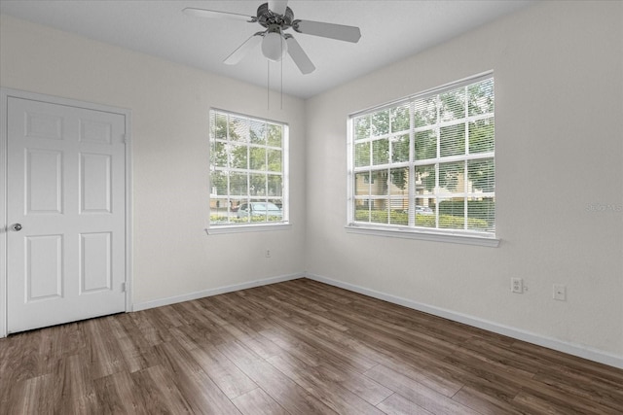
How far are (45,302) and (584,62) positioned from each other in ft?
16.2

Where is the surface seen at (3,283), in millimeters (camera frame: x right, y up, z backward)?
(-2664, -657, -2715)

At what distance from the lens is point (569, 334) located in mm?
2420

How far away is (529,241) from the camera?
2627 mm

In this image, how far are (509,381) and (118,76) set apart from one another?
4302 mm

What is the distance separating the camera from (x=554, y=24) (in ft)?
8.12

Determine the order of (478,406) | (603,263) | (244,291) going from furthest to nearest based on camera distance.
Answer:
(244,291) → (603,263) → (478,406)

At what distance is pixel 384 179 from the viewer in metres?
3.85

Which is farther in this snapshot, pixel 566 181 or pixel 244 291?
pixel 244 291

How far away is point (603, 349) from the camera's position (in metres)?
2.27

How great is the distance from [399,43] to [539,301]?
2684 millimetres

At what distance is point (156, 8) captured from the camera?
2617 mm

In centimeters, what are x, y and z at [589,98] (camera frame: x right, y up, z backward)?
(206, 81, -232)

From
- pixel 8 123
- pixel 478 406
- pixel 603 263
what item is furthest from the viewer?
pixel 8 123

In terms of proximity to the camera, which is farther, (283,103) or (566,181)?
(283,103)

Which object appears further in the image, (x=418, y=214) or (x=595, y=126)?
(x=418, y=214)

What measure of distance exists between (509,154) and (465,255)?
100cm

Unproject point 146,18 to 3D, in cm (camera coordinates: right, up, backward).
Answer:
(-145, 166, -277)

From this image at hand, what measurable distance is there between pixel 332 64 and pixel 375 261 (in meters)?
2.41

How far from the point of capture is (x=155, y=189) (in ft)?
11.5

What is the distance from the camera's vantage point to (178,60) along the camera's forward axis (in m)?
3.57

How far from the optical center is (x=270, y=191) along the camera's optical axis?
4.55m

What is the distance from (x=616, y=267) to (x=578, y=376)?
0.81m
